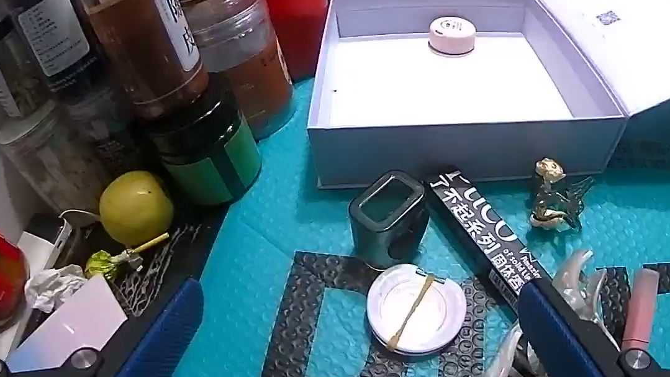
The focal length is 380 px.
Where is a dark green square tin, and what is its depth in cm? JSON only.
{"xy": [387, 218], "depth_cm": 20.3}
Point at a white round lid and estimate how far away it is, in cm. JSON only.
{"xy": [422, 312], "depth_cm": 19.5}
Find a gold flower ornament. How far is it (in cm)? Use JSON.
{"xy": [554, 197], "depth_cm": 21.4}
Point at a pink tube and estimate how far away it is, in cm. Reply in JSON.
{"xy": [641, 307], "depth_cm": 15.1}
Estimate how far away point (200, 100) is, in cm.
24.2
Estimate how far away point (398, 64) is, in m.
0.373
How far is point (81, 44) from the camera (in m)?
0.201
